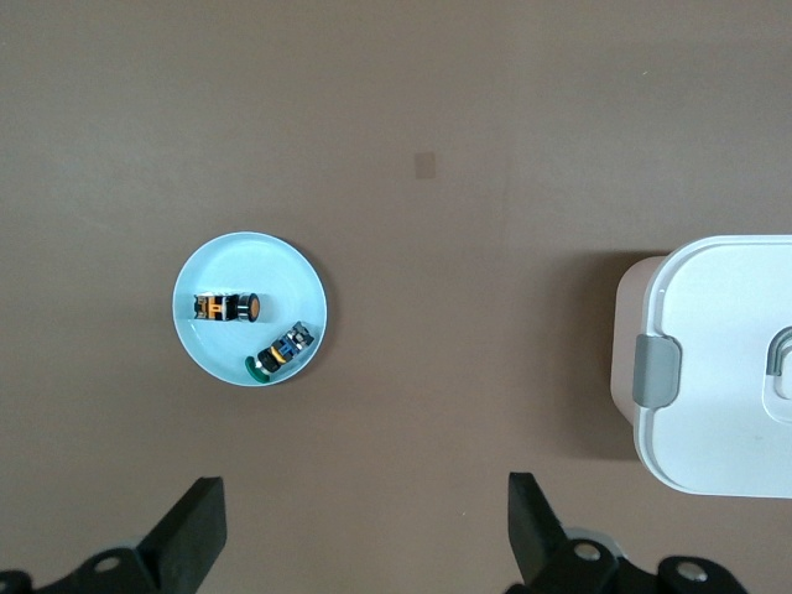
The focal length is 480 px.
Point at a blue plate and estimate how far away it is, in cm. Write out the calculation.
Location: (238, 262)
Edges: (172, 309), (326, 309)
Apparent span = 326 - 172 = 154 px
Real span ≈ 18.5 cm
Depth = focal length × real span / apparent span = 480 × 18.5 / 154 = 57.7 cm
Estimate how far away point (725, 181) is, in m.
0.54
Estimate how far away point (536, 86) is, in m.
0.54
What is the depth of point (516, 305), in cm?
57.0
